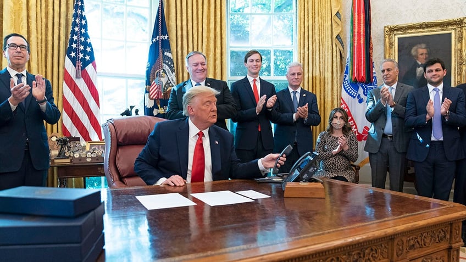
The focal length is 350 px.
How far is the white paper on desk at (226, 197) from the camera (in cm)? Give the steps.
Endpoints: (190, 194), (253, 201)
Real span ≈ 32.4 cm
Apparent span = √((253 − 190)² + (201 − 194)²) = 63 px
Distance = focal length × real span ÷ apparent span = 350 × 32.4 ÷ 63 = 180.0 cm
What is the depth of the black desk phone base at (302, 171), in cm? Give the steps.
Endpoints: (311, 151), (283, 190)
Real span ≈ 27.4 cm
Apparent span = √((311 − 283)² + (190 − 151)²) = 48 px
Distance = focal length × real span ÷ apparent span = 350 × 27.4 ÷ 48 = 199.8 cm
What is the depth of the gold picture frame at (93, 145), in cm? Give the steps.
Endpoints: (85, 145), (104, 145)
Real span ≈ 21.8 cm
Apparent span = 104 − 85 = 19 px
Distance = focal length × real span ÷ apparent span = 350 × 21.8 ÷ 19 = 401.6 cm
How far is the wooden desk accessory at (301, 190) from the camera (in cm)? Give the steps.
Endpoints: (284, 190), (324, 190)
Real span ≈ 21.7 cm
Apparent span = 324 − 284 = 40 px
Distance = focal length × real span ÷ apparent span = 350 × 21.7 ÷ 40 = 189.9 cm
